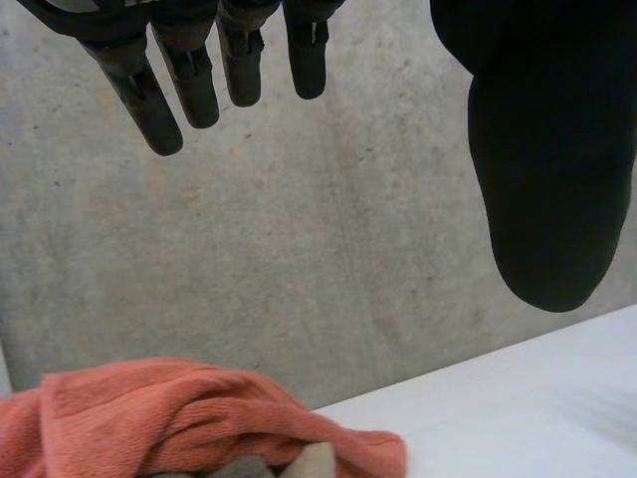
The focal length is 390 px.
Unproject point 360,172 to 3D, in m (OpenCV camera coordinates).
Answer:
(0.075, -0.126, 0.710)

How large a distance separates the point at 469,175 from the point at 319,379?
473 mm

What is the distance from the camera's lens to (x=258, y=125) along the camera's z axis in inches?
26.59

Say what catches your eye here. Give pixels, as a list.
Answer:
- orange towel (178, 412)

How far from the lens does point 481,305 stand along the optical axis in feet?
2.459

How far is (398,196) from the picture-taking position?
722 mm

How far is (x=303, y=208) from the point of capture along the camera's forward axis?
0.687m

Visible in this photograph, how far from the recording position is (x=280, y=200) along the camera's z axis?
680 mm

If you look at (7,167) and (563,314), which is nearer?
(7,167)

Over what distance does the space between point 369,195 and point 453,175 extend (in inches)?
6.79

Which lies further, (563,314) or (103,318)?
(563,314)

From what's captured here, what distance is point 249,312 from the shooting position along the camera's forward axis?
0.665 meters

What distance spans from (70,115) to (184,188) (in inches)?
8.24

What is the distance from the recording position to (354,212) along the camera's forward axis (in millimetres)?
705

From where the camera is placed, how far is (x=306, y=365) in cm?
68.1

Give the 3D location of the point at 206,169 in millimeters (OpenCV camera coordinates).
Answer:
(-190, -122, 657)

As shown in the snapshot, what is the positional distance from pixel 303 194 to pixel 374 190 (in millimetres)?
133
